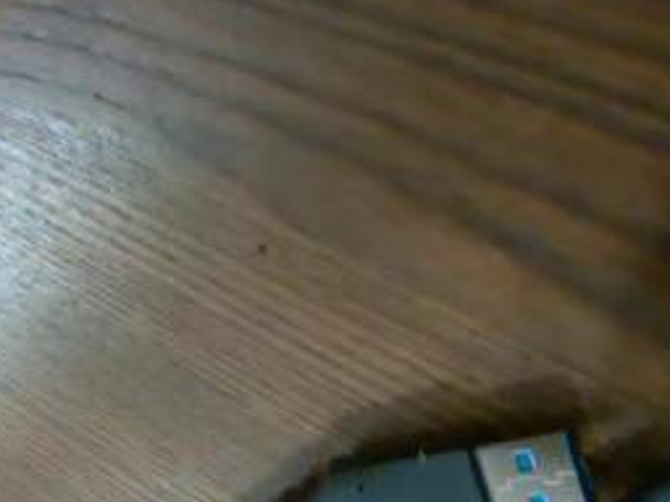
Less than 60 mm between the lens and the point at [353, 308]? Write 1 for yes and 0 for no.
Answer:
0
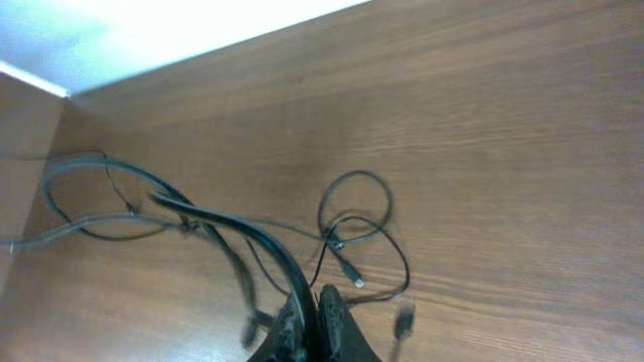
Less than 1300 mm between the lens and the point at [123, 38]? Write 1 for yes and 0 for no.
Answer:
1
